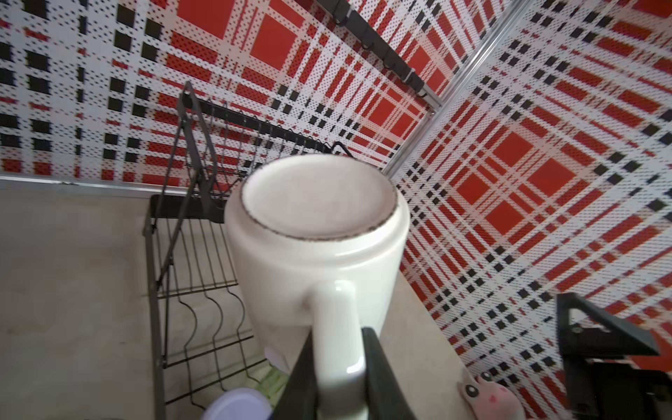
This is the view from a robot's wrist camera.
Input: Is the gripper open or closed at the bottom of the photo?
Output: The gripper is closed around the handle of the mug.
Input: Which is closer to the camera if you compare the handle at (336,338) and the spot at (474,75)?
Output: the handle at (336,338)
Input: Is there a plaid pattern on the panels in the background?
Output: Yes, the background panels have a plaid pattern.
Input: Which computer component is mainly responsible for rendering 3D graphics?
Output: The graphics processing unit (GPU)
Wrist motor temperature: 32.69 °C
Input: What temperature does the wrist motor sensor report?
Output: The wrist motor sensor reports 32.69 °C.
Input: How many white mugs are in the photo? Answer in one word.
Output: One
